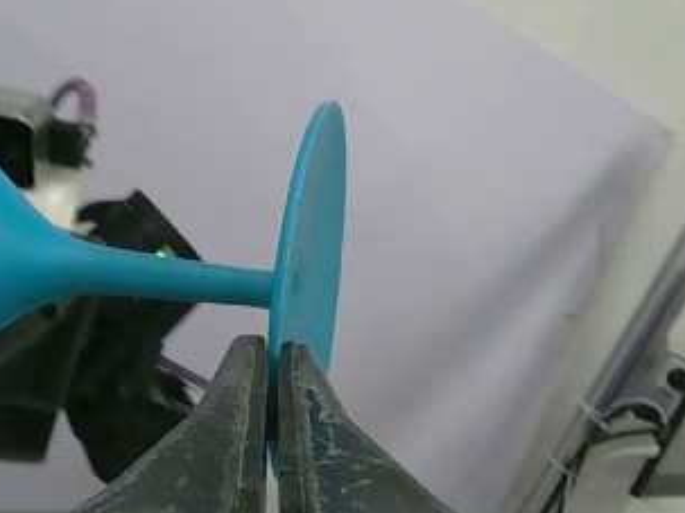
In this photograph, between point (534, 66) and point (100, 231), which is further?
point (534, 66)

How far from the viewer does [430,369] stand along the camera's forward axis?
3.162 feet

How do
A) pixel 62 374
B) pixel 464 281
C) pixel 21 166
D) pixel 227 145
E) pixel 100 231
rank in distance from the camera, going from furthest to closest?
1. pixel 464 281
2. pixel 227 145
3. pixel 100 231
4. pixel 21 166
5. pixel 62 374

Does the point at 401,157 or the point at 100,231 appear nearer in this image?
the point at 100,231

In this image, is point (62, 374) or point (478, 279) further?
point (478, 279)

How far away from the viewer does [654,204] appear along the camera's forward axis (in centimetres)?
102.0

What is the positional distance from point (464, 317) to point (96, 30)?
0.49m

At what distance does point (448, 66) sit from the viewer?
948 mm

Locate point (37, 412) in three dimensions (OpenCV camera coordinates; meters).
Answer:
(-0.129, 0.066, 0.367)

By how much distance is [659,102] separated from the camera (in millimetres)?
1017

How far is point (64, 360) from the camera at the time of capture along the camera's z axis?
1.246ft

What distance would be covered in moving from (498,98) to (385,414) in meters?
0.36

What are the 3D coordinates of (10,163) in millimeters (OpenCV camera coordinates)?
(-158, -44, 410)

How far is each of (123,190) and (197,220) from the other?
0.266 ft

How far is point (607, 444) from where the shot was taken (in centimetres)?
88.8

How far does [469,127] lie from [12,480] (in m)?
0.60

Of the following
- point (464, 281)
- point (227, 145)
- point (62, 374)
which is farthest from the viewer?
point (464, 281)

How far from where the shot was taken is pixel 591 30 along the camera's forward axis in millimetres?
994

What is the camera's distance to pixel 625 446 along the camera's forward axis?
2.865ft

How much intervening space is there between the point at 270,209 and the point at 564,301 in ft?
1.13

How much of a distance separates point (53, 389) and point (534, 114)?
71.9cm

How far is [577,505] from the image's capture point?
1012 mm

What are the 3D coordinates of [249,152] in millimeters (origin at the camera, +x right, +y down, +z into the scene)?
(-96, -107, 905)
